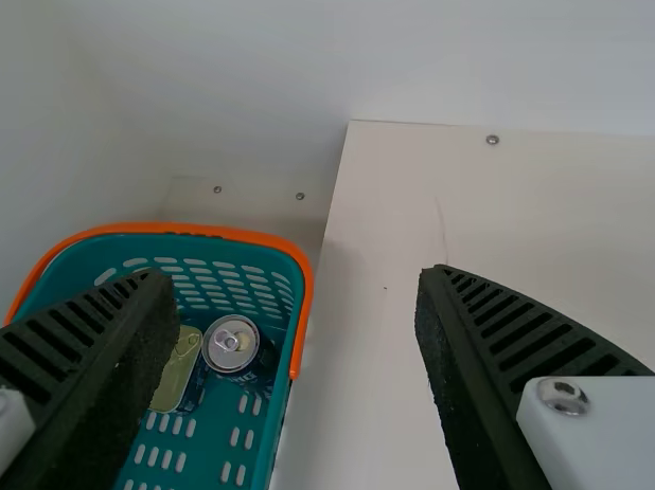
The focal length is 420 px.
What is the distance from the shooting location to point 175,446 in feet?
1.593

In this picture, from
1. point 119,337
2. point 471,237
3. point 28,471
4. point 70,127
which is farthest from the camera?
point 70,127

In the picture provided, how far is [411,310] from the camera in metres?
0.390

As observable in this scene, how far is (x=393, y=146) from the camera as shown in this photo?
48.5cm

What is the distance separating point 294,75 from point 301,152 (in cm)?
13.2

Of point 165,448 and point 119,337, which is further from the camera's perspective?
point 165,448

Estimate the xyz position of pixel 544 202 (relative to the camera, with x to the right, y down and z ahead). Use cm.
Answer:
(22.5, -4.4, 42.8)

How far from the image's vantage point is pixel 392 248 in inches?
16.67

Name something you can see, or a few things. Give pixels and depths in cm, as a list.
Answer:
- can (230,346): 37.8 cm

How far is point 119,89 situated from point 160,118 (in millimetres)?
60

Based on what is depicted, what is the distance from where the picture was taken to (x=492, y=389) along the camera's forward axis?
7.4 centimetres

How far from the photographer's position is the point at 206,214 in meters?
0.657

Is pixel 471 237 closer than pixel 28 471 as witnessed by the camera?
No

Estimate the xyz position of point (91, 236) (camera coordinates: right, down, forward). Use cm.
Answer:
(-23.7, -0.9, 41.1)

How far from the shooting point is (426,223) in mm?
432

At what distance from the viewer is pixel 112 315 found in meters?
0.091

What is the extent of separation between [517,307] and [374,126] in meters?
0.440
